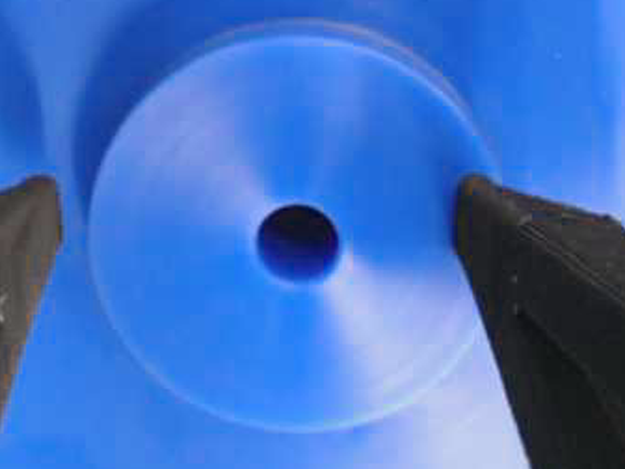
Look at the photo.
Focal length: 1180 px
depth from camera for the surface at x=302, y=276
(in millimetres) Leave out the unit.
171
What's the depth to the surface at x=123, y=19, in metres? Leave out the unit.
0.168
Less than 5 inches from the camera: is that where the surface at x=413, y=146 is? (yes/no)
No.
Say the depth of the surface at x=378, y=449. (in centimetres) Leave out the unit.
19.5
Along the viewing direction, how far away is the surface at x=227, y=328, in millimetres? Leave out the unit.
173
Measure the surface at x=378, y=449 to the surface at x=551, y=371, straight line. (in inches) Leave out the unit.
2.5
